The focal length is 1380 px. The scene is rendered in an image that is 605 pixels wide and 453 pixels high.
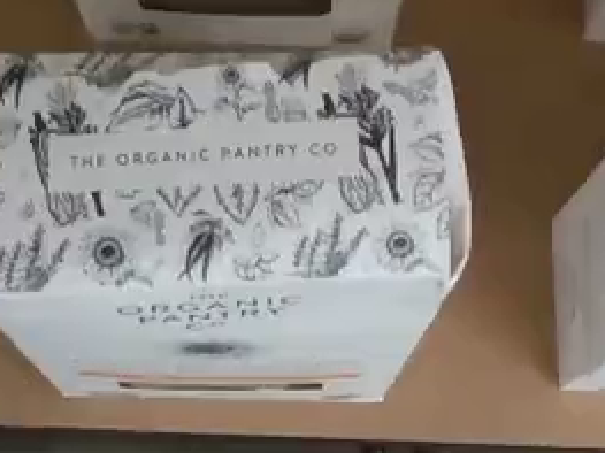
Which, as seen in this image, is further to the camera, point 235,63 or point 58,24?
point 58,24

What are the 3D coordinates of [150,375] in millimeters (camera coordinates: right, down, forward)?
(-49, 49, 448)

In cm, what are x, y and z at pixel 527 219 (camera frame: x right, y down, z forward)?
(8.4, -0.2, 53.4)

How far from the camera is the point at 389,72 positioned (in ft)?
1.127

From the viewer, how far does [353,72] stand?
13.53 inches

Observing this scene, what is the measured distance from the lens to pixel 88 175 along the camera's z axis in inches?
13.41

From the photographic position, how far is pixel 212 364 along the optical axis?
0.424 meters

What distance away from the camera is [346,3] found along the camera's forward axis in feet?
1.680

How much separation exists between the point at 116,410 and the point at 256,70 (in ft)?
0.667

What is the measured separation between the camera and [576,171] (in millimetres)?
539

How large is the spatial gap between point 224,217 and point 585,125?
244 mm

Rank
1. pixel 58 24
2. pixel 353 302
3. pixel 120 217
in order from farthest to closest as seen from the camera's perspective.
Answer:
1. pixel 58 24
2. pixel 353 302
3. pixel 120 217

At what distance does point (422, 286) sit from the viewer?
35.0 cm

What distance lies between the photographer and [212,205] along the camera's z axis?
0.339m

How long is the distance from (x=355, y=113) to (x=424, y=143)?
18mm

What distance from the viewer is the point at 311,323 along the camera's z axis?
1.240ft

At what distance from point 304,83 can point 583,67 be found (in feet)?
0.772

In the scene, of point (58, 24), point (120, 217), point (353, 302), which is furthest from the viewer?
point (58, 24)

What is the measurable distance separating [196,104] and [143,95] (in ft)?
0.045

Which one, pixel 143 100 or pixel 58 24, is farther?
pixel 58 24

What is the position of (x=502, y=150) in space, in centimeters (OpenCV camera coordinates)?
(7.6, -2.9, 54.2)

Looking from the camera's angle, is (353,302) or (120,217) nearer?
(120,217)
